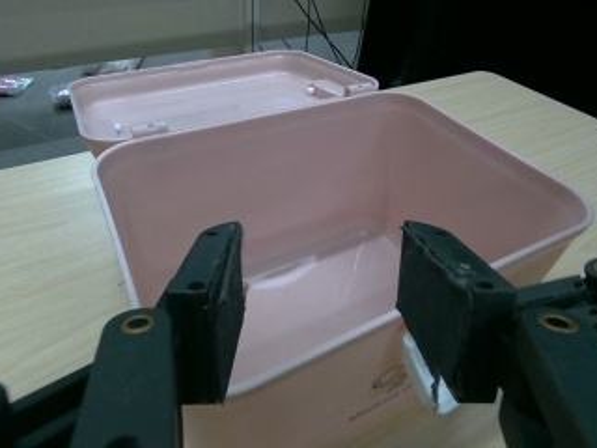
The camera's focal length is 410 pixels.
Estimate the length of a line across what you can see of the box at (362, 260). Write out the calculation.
Actual size ≈ 19.0 cm
Opposite edges: (316, 108), (406, 400)
Apparent size = √((406 − 316)² + (400 − 108)²) = 306 px
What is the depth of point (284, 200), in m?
0.306
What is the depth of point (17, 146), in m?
1.571
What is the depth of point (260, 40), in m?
1.623
